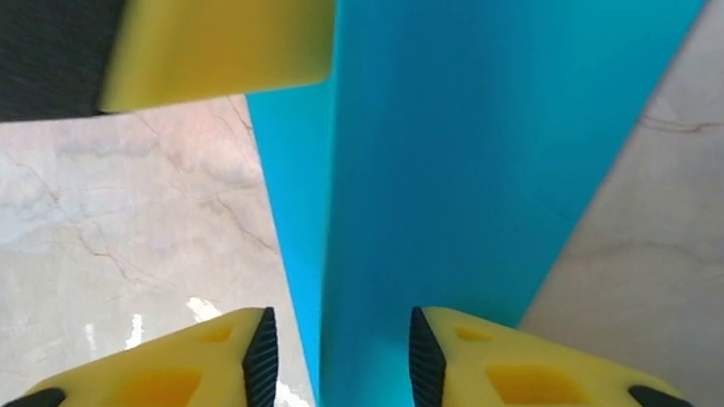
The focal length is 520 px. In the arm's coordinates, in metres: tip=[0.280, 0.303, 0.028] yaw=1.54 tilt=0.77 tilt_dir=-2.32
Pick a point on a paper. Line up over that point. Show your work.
Paper: at (512, 58)
Going straight down, the gripper lands at: (388, 310)
Gap right in the image ≈ 0.027 m
Gap up in the image ≈ 0.049 m
Image right, in the arm's axes = (cos(yaw), sin(yaw)) = (cos(1.54), sin(1.54)) = (0.031, 1.000)
Image up, in the arm's axes = (-sin(yaw), cos(yaw)) = (-1.000, 0.031)
Move = gap right × image right + gap up × image up = 0.027 × (0.031, 1.000) + 0.049 × (-1.000, 0.031) = (-0.048, 0.029) m
Target = tip + move = (0.280, 0.303) + (-0.048, 0.029) = (0.232, 0.332) m
Length of the move = √((-0.048)² + 0.029²) = 0.056 m
Lined up to begin with (within 0.02 m)? 0.056 ≥ 0.02, so no
